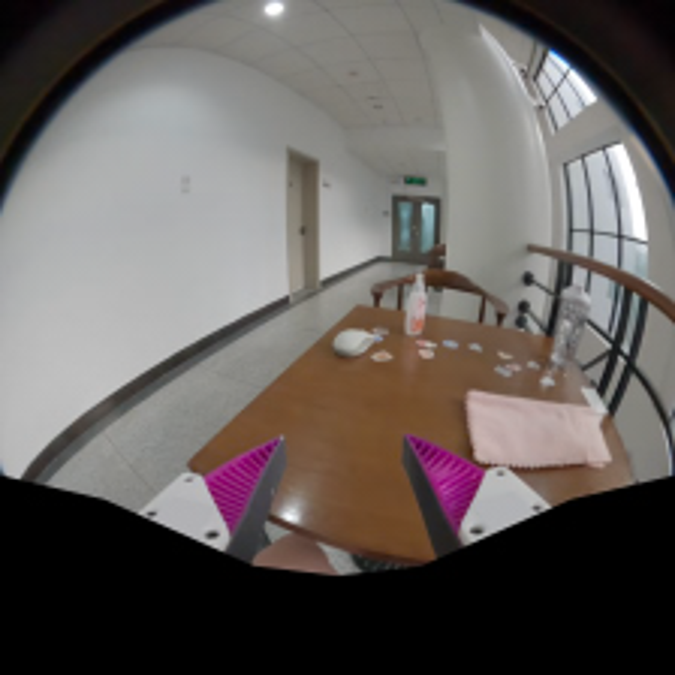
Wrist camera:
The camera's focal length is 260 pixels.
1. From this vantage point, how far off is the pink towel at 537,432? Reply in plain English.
From the lens, the pink towel at 537,432 is about 0.29 m away.
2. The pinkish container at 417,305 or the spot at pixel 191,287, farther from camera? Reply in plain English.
In this photo, of the pinkish container at 417,305 and the spot at pixel 191,287, the more distant one is the spot at pixel 191,287.
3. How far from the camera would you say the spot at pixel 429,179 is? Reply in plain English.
The spot at pixel 429,179 lies at roughly 6.13 m from the camera.
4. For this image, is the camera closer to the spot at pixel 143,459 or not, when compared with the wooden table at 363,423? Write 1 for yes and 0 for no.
0
